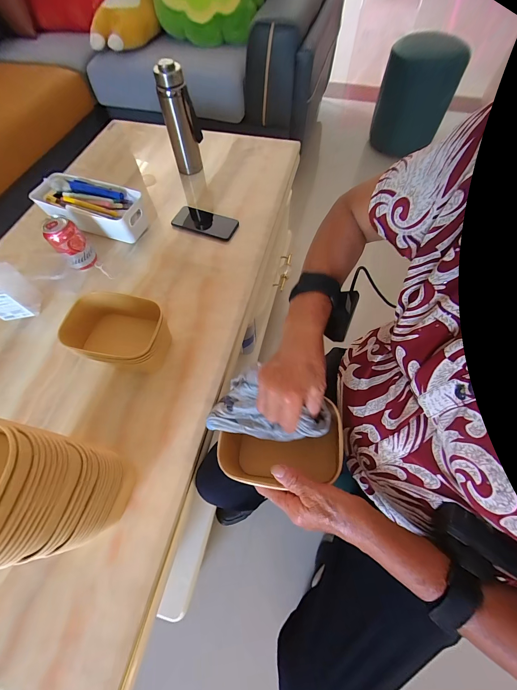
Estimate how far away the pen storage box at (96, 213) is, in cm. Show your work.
Edges: (30, 192), (149, 225)
Physical span ≈ 29.4 cm
Span in the image = √((149 − 30)² + (225 − 192)²) = 123 px
Focal length ≈ 280 px
Distance = focal length × physical span / span in the image = 280 × 29.4 / 123 = 66.9 cm
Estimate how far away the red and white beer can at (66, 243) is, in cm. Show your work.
Edges: (47, 219), (92, 266)
Physical span ≈ 14.2 cm
Span in the image = √((92 − 47)² + (266 − 219)²) = 65 px
Distance = focal length × physical span / span in the image = 280 × 14.2 / 65 = 61.2 cm
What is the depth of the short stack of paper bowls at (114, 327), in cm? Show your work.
Edges: (64, 317), (171, 345)
Physical span ≈ 20.0 cm
Span in the image = √((171 − 64)² + (345 − 317)²) = 111 px
Distance = focal length × physical span / span in the image = 280 × 20.0 / 111 = 50.5 cm
